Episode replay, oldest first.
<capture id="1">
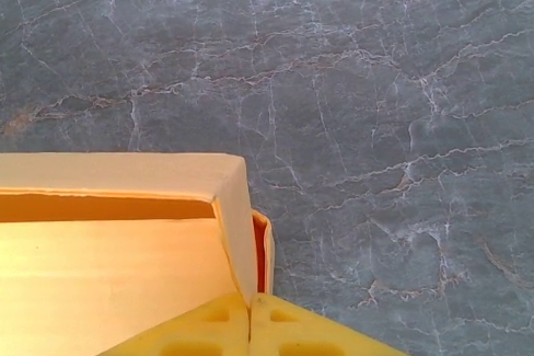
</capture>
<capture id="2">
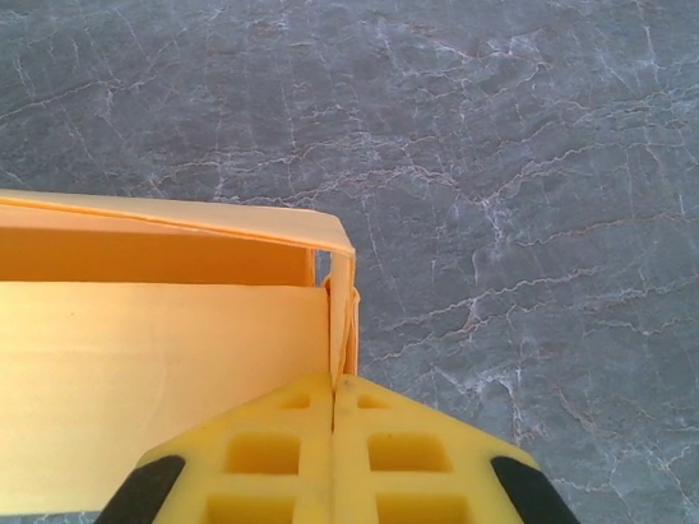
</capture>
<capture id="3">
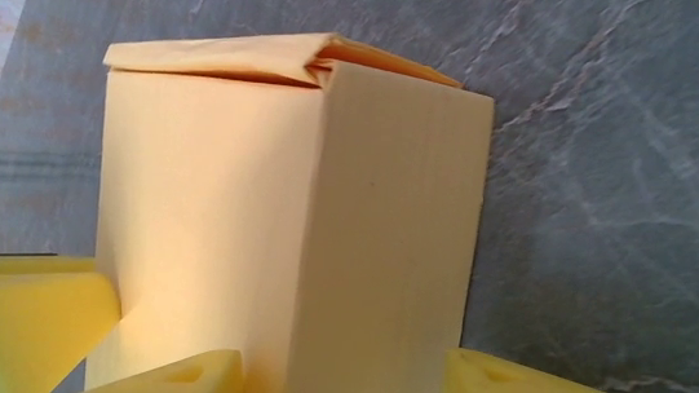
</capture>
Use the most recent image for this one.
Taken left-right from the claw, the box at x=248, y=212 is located two centimetres to the left.
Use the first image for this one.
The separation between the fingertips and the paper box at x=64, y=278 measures five centimetres.
